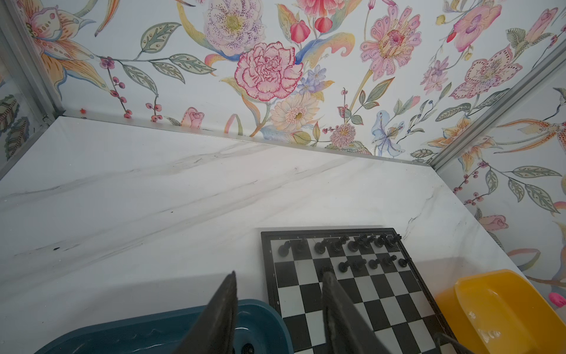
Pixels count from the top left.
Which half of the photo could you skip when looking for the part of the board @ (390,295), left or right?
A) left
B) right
A
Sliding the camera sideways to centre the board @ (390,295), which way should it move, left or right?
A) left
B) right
B
